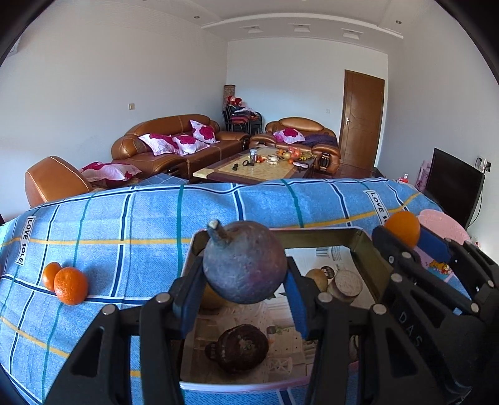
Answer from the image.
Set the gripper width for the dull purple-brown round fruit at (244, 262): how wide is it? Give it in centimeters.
about 4.5 centimeters
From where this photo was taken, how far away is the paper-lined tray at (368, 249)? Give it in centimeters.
about 18.7 centimeters
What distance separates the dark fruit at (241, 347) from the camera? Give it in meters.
about 0.109 meters
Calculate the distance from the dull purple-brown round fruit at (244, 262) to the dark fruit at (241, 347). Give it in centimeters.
about 7.4 centimeters
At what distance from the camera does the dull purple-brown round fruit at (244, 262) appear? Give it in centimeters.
about 8.7 centimeters
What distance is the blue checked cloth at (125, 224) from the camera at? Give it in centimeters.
about 21.3 centimeters
